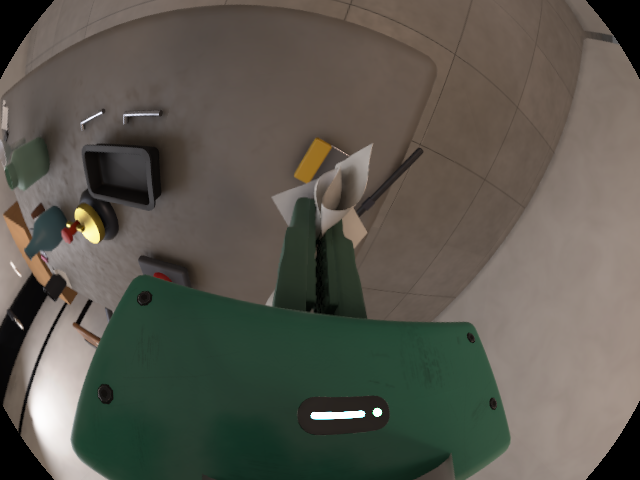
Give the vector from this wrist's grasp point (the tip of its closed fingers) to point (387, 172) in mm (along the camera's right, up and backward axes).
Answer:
(102, 72, -149)

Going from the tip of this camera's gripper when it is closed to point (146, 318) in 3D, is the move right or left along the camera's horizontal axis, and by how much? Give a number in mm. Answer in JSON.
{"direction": "left", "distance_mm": 34}

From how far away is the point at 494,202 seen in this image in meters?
1.152

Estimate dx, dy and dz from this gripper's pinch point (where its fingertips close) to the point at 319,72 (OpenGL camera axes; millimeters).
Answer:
(3, 177, -63)

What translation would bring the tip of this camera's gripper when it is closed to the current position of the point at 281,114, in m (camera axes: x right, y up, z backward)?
(-0.045, 0.134, -0.096)

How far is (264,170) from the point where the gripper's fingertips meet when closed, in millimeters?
177

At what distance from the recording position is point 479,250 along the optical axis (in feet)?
4.693

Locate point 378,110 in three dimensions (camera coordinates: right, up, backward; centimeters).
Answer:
(7.6, 16.8, -23.8)

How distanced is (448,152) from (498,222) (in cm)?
81.0

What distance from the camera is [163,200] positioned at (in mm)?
303

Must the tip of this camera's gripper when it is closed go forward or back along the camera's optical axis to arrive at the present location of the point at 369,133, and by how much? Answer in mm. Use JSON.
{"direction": "forward", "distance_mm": 114}

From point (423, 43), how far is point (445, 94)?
0.281 metres

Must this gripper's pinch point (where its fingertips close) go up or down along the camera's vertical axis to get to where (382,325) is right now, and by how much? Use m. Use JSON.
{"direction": "down", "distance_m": 0.048}

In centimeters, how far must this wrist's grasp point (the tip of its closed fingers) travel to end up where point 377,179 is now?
19.0

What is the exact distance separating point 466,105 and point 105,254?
1592 mm

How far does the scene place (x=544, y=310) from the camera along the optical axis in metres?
0.861

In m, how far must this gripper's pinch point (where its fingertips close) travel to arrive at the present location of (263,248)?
0.254

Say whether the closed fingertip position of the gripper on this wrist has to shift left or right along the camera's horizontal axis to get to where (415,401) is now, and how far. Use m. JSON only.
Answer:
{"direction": "right", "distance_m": 0.025}

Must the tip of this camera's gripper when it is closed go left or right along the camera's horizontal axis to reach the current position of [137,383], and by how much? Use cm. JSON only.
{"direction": "left", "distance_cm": 3.0}

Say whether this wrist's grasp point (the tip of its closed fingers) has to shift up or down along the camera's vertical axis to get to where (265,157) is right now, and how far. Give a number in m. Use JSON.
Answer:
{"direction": "up", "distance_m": 0.087}
